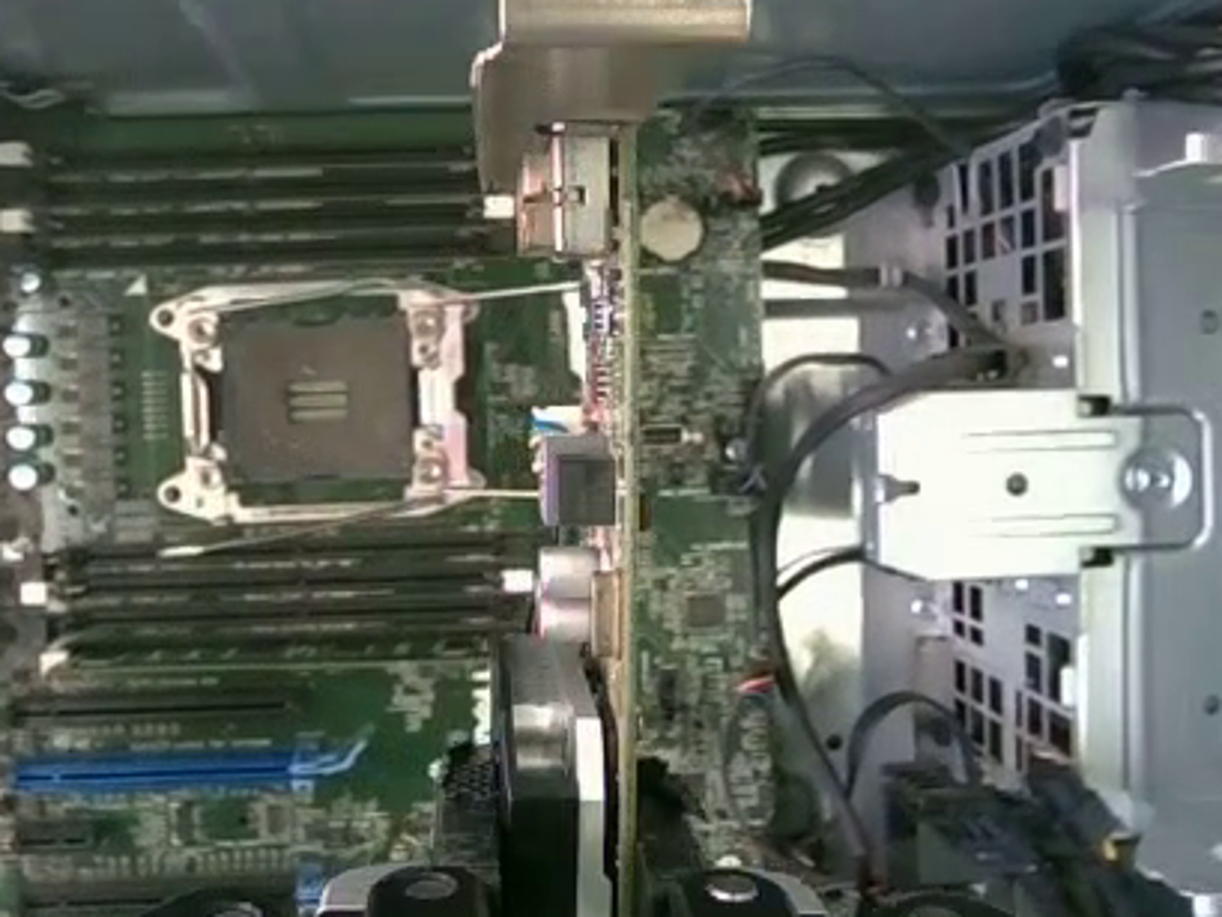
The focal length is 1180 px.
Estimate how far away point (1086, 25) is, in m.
0.303
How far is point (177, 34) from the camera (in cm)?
30.0
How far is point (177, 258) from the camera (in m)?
0.372
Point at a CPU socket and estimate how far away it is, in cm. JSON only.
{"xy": [318, 383], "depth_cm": 37.3}
